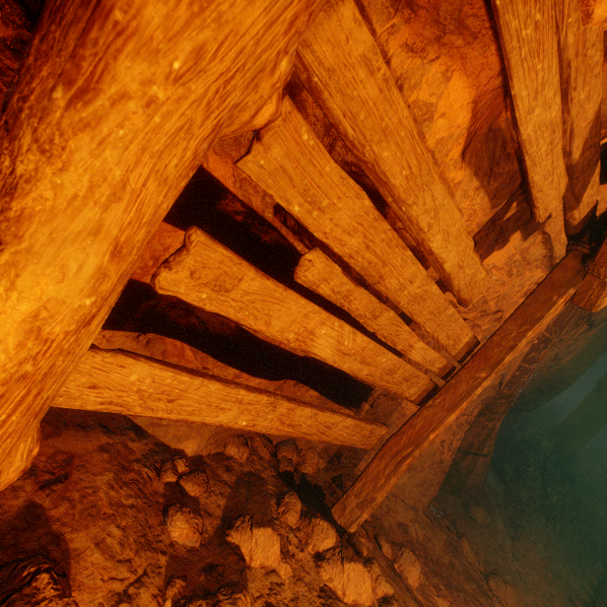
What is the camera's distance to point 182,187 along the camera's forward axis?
0.73 metres

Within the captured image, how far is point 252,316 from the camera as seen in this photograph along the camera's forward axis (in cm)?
131

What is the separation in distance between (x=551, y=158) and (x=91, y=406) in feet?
8.26

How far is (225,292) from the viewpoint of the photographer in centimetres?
119

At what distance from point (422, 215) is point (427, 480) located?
367 cm

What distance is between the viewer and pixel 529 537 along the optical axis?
483 centimetres

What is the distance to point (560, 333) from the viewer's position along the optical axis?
13.7ft

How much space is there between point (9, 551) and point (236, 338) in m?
1.39

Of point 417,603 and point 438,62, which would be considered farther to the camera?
point 417,603

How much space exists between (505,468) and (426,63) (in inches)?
288

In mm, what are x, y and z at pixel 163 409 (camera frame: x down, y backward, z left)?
(443, -1308, 586)

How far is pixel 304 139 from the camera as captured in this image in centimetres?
105

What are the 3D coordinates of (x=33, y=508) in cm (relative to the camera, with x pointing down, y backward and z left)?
(91, -138, 120)

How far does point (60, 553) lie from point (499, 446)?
8.06 meters

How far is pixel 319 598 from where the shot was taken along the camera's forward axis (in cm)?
199

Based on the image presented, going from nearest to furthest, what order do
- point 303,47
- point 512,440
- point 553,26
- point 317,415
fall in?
point 303,47, point 553,26, point 317,415, point 512,440

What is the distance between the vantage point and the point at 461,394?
2394 millimetres

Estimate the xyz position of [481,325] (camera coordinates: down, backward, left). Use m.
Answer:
(0.24, -3.41, -1.92)

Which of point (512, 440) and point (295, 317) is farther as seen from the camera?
point (512, 440)

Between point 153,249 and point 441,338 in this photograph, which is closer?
point 153,249

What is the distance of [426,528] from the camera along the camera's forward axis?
3703 mm

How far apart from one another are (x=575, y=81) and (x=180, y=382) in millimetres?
2293

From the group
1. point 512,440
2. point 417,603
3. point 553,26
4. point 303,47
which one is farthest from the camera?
point 512,440
